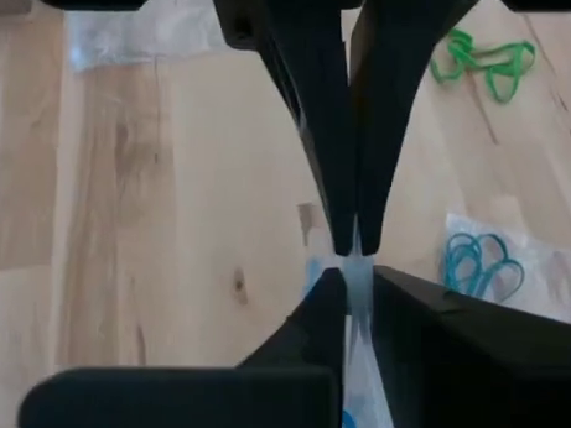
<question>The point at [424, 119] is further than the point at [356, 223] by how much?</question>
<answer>The depth gap between the point at [356, 223] and the farther point at [424, 119] is 23.4 centimeters.</answer>
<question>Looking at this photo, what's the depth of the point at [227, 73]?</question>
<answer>The depth at the point at [227, 73] is 35.2 centimeters.</answer>
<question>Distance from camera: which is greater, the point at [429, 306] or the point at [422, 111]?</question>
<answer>Of the two, the point at [429, 306] and the point at [422, 111], the farther is the point at [422, 111].</answer>
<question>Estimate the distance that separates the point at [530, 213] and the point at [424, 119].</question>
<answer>The distance from the point at [530, 213] to the point at [424, 119] is 11.6 centimeters.</answer>
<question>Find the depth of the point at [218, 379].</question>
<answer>Measured from the camera, the point at [218, 379] is 3.7 centimeters away.</answer>
